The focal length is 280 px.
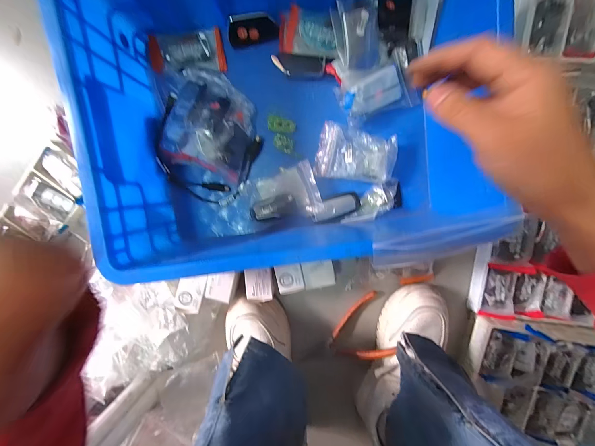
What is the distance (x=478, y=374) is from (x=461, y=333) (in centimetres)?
5.9

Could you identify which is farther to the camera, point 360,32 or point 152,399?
point 152,399

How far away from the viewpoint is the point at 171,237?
415mm

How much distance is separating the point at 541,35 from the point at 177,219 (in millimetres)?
550

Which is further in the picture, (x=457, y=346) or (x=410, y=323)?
(x=457, y=346)

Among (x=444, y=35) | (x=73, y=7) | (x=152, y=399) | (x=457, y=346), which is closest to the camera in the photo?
(x=73, y=7)

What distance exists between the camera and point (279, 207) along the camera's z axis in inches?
16.58

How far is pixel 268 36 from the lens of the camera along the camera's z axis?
381 millimetres

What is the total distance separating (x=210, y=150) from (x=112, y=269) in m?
0.188

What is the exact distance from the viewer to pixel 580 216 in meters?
0.144

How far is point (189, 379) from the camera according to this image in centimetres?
43.3

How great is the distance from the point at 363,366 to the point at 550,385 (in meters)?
0.271

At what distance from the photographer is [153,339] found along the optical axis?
1.323ft

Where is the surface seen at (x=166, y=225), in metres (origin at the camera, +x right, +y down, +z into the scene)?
(-0.188, 0.004, 0.402)

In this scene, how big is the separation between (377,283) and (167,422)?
415mm

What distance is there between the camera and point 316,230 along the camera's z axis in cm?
41.6

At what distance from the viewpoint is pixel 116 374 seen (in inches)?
16.10

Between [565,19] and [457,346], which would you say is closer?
[565,19]

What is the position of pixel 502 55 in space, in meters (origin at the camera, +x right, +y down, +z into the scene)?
(0.111, -0.091, 0.152)

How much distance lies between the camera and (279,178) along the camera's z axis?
16.43 inches

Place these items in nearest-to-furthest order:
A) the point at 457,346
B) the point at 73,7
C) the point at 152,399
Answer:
1. the point at 73,7
2. the point at 152,399
3. the point at 457,346

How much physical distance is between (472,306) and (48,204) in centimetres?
66.6

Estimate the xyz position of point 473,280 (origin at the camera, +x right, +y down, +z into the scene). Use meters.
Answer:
(0.278, 0.090, 0.441)
